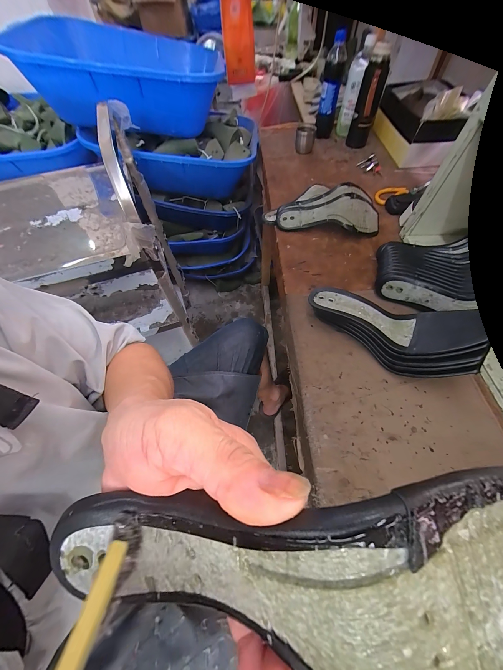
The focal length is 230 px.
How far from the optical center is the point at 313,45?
3.702 feet

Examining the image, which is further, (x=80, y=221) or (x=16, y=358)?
(x=80, y=221)

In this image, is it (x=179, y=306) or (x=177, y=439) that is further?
(x=179, y=306)

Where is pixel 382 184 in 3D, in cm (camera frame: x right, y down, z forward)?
(36.2, -41.7, 63.6)

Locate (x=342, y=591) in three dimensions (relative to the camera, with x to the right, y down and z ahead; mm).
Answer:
(26, 72, 65)

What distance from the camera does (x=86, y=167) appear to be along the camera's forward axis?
2.346ft

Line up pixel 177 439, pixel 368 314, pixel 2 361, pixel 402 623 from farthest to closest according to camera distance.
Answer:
1. pixel 368 314
2. pixel 2 361
3. pixel 177 439
4. pixel 402 623

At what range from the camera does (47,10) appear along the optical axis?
849 mm

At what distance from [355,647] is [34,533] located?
225 mm

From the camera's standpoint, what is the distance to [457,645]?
63 mm

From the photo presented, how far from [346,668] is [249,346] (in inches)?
18.67

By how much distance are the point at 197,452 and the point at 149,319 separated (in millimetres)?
729

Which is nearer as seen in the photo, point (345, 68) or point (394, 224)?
point (394, 224)

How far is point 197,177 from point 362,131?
0.548 m

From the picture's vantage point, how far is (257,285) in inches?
54.54

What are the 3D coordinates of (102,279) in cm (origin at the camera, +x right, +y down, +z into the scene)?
(-53.3, -19.9, 82.2)

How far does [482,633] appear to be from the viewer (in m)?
0.067

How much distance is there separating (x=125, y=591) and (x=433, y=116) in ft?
3.232

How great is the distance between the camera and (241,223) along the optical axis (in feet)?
3.221

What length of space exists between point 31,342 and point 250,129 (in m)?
1.194

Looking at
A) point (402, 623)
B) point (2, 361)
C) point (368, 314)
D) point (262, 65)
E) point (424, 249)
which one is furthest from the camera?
point (262, 65)

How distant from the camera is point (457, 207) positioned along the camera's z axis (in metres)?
0.473

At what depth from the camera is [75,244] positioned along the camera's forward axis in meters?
0.523
